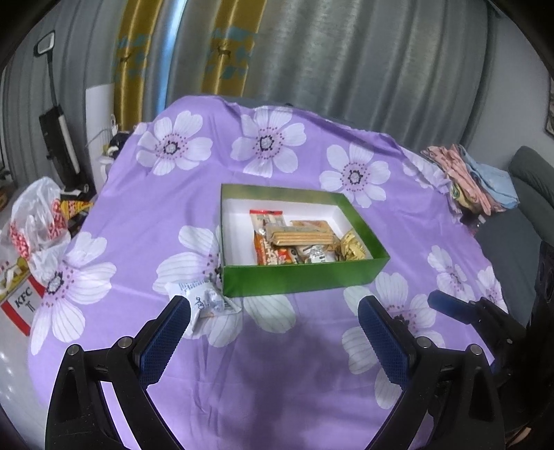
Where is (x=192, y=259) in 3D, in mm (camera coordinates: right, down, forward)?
(-131, 37, 319)

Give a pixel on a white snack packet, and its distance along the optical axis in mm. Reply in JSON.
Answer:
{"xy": [204, 301], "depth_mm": 234}

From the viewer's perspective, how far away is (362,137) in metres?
0.568

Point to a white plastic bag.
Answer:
(35, 215)

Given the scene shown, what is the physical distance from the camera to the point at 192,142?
1.843 ft

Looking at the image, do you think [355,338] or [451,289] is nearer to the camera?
[355,338]

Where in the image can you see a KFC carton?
[20, 301]

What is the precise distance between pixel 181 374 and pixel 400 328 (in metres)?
0.229

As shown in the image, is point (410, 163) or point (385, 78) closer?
point (410, 163)

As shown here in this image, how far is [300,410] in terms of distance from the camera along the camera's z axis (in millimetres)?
183

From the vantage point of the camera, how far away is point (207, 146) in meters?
0.576

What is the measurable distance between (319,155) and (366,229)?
0.325 meters

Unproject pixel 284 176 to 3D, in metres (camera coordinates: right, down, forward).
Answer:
(0.028, -0.181, 0.628)

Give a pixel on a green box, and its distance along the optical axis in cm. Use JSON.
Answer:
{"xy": [297, 278], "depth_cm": 29.2}

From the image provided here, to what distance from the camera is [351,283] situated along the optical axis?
1.119 ft

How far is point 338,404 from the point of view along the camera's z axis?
19.1cm

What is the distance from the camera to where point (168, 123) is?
20.84 inches

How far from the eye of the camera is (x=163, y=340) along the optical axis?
2.93 inches

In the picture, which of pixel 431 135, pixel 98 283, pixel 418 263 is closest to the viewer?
pixel 98 283

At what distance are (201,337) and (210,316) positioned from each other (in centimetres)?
3.3

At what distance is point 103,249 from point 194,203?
0.209 metres

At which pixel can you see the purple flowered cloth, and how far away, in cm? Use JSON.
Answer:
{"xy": [277, 380], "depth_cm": 21.0}
